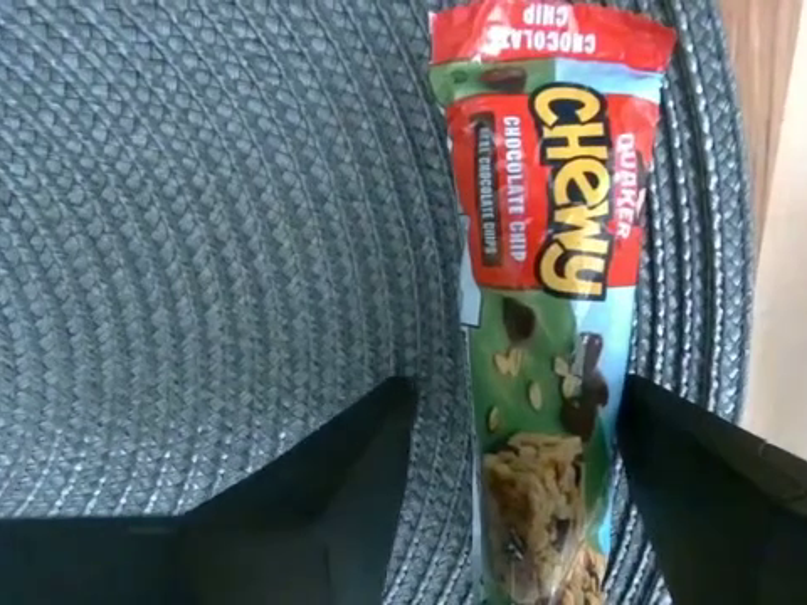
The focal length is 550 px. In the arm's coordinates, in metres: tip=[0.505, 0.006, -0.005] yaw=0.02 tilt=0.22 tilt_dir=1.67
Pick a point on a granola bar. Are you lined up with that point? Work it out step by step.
Granola bar: pixel (547, 320)
Going straight down, the gripper lands at: (515, 395)
Offset right in the image ≈ 0.003 m
Offset up in the image ≈ 0.020 m
Image right, in the arm's axes = (cos(yaw), sin(yaw)) = (cos(0.02), sin(0.02)) = (1.000, 0.020)
Image up, in the arm's axes = (-sin(yaw), cos(yaw)) = (-0.020, 1.000)
Move = offset right × image right + offset up × image up = 0.003 × (1.000, 0.020) + 0.020 × (-0.020, 1.000) = (0.003, 0.020) m
New position = tip + move = (0.505, 0.006) + (0.003, 0.020) = (0.508, 0.026) m
Distance to move = √(0.003² + 0.020²) = 0.02022 m
Lined up (within 0.02 m)? 0.02022 ≥ 0.02, so no
